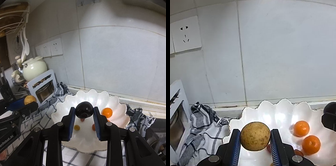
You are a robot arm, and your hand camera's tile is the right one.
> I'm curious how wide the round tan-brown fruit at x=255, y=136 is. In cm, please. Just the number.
2.5
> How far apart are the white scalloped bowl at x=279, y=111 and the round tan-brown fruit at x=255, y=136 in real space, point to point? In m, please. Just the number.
0.306
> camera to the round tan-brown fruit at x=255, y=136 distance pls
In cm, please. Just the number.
10.6
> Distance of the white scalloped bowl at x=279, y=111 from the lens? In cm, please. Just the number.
40.4
